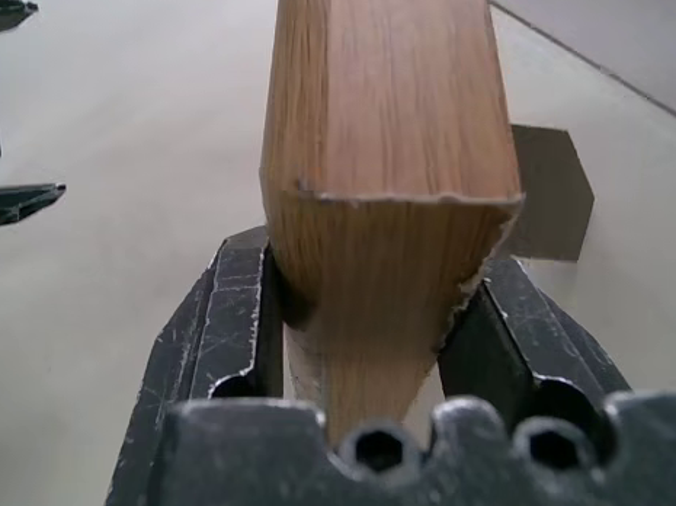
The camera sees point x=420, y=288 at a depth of 72 mm.
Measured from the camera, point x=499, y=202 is 61 mm away.
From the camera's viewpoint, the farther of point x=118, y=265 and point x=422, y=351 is point x=118, y=265.
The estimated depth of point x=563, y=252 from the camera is 209 mm.
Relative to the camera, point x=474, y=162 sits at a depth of 63 mm.
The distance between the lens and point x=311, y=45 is 72 mm.
